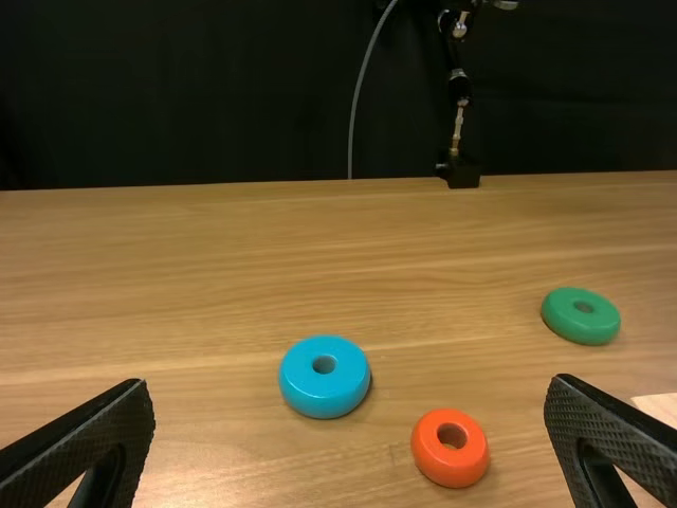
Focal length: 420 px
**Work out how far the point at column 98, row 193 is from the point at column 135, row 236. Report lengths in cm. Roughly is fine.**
Approximately 15cm.

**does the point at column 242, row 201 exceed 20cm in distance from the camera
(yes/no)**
Yes

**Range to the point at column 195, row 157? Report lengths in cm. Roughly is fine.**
Close to 67cm.

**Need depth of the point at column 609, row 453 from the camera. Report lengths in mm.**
I'd say 62mm.

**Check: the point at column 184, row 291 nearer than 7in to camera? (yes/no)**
No

